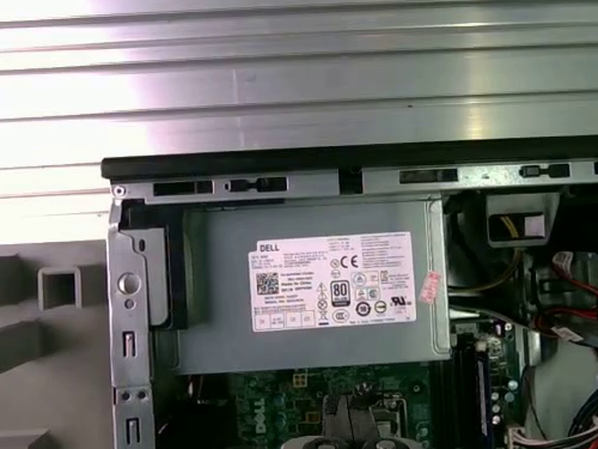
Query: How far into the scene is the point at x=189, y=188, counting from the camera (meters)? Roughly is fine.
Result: 0.22 m.
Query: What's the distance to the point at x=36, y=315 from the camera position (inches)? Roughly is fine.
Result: 15 in.
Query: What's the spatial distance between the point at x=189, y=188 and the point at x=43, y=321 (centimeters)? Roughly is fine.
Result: 24 cm.
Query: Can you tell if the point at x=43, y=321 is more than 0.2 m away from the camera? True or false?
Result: True.
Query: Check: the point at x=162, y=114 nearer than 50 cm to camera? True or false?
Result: True.
